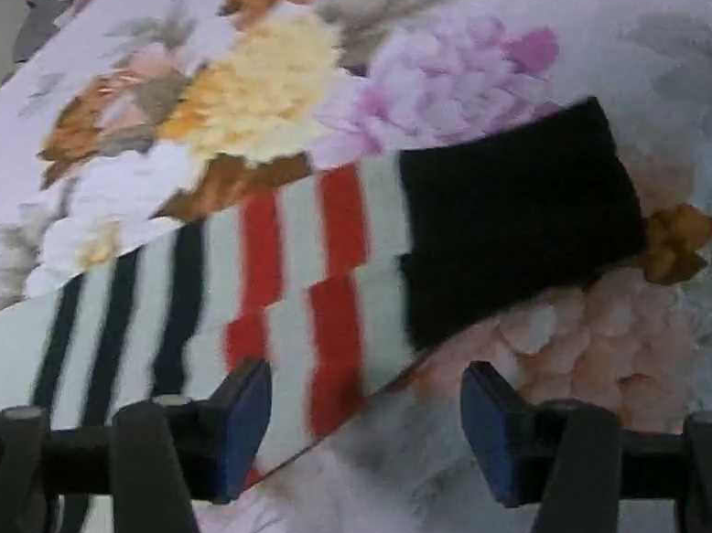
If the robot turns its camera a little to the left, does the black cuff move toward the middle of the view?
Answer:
No
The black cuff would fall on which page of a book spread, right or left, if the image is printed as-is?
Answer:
Right
